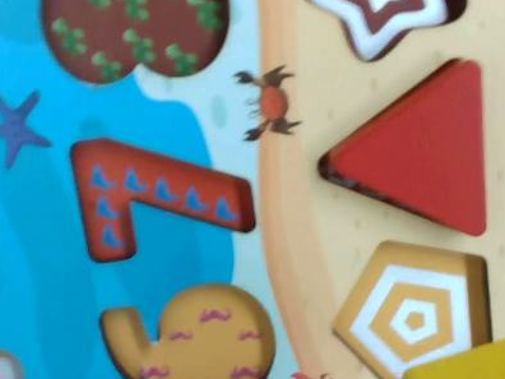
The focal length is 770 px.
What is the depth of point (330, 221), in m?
0.161
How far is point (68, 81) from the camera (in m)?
0.157
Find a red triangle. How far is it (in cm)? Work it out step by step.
Position in the image: (417, 156)
Edges: (327, 153), (482, 147)
Size in pixels = √((482 - 327)² + (153 - 147)²) = 155 px
Real size ≈ 2.9 cm
Distance from the camera = focal length × real size / size in pixels = 770 × 2.9 / 155 = 14.4 cm
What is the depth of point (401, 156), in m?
0.152
